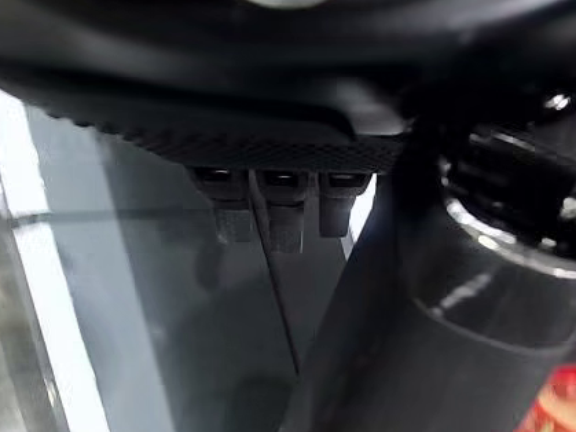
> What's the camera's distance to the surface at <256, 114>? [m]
0.065 meters.
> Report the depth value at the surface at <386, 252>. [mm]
64 millimeters.
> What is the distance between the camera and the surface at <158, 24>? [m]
0.051 meters.
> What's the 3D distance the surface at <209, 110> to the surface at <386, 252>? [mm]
34 millimeters.
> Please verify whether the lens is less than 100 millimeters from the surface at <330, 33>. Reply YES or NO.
YES.
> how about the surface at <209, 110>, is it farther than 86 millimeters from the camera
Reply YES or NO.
NO.
